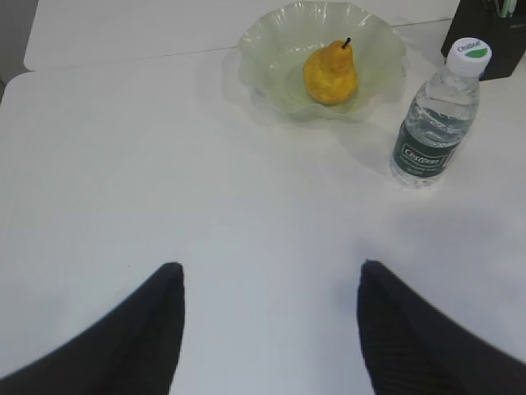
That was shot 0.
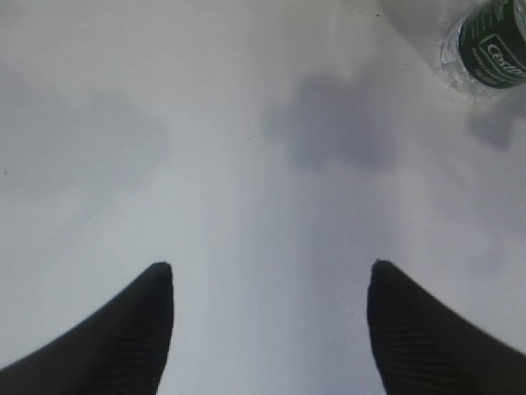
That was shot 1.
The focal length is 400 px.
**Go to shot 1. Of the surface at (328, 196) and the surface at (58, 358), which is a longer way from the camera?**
The surface at (328, 196)

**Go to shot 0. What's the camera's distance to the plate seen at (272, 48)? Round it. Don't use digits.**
Fifty-seven centimetres

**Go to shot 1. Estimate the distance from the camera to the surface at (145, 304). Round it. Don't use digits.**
Ten centimetres

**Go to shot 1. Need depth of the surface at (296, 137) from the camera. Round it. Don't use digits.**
Twenty-nine centimetres

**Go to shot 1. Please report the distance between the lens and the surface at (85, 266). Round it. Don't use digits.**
Twenty-seven centimetres

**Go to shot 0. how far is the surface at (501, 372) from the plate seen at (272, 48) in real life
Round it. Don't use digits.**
Fifty-five centimetres

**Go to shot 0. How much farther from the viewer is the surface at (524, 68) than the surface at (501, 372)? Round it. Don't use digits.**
Fifty centimetres

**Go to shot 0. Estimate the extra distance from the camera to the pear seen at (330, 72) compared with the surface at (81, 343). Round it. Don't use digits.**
Forty-two centimetres

